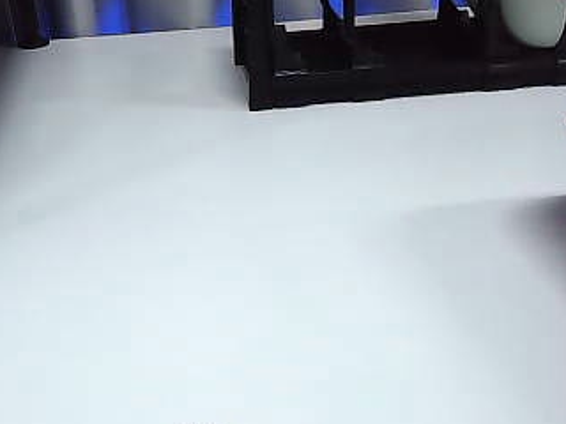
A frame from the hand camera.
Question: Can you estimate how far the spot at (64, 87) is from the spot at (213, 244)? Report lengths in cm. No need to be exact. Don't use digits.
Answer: twenty-eight centimetres

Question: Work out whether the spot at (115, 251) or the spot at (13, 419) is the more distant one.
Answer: the spot at (115, 251)

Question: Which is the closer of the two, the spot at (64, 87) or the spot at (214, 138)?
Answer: the spot at (214, 138)

